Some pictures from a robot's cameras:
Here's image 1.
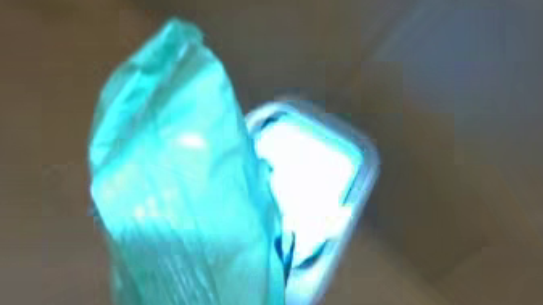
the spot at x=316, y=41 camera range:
39.9 cm.
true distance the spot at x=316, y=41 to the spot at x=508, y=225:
18.9 cm.
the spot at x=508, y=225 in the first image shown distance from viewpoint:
37.1 cm.
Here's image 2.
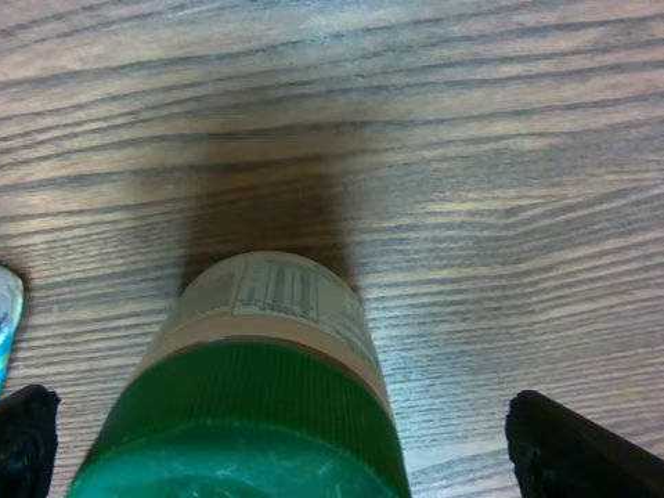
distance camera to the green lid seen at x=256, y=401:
7.6 cm.
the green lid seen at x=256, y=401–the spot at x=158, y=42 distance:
10.6 cm.
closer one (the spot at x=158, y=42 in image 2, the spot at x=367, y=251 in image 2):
The spot at x=158, y=42 in image 2.
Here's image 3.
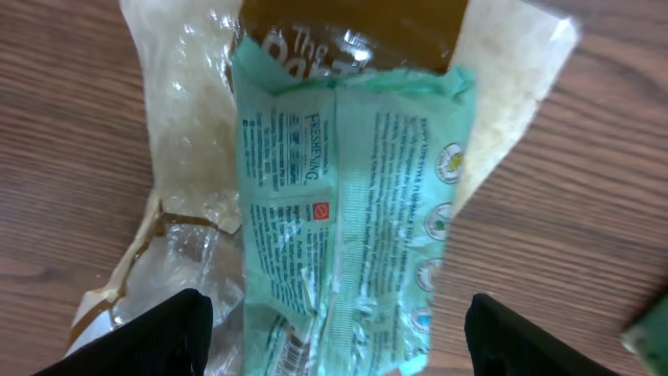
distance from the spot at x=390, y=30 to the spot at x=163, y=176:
11.2 cm.
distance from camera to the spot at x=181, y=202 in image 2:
14.0 cm.
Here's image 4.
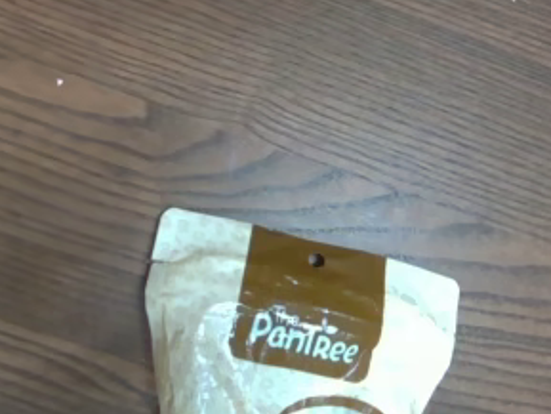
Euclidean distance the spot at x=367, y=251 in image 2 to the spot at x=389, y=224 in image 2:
1.1 cm.
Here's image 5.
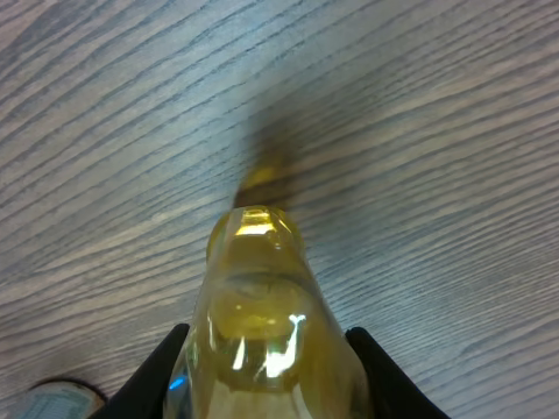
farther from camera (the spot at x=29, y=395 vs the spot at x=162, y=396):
The spot at x=29, y=395.
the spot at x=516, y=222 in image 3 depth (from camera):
15.2 cm.
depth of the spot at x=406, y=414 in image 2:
17.1 cm.
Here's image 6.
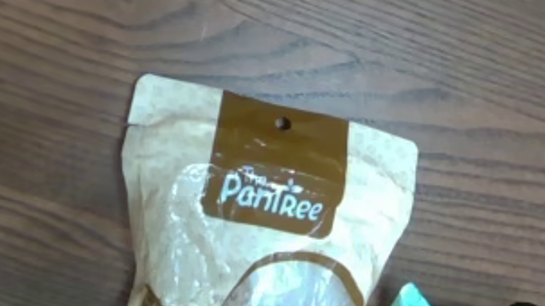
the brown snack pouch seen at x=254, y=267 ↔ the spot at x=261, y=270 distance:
0.4 cm.
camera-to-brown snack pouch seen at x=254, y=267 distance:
28.7 cm.
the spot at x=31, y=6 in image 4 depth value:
30.4 cm.
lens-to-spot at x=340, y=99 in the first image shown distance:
41.3 cm.
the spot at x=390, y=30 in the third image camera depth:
12.4 cm.
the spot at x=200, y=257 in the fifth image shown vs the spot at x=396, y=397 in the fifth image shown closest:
The spot at x=396, y=397 in the fifth image shown.
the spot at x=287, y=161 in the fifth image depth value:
21.2 cm.
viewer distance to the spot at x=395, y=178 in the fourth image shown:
32.3 cm.
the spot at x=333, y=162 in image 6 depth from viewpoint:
30.0 cm.
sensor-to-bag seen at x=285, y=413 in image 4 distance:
27.5 cm.
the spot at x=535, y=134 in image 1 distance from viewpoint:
32.2 cm.
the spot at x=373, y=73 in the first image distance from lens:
38.0 cm.
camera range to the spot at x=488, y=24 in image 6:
33.7 cm.
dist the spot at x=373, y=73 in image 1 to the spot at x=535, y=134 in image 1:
11.3 cm.
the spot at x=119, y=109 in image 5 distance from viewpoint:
20.4 cm.
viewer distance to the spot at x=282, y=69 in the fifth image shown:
19.7 cm.
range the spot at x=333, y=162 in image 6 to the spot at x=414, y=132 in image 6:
5.7 cm.
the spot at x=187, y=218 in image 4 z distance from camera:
29.6 cm.
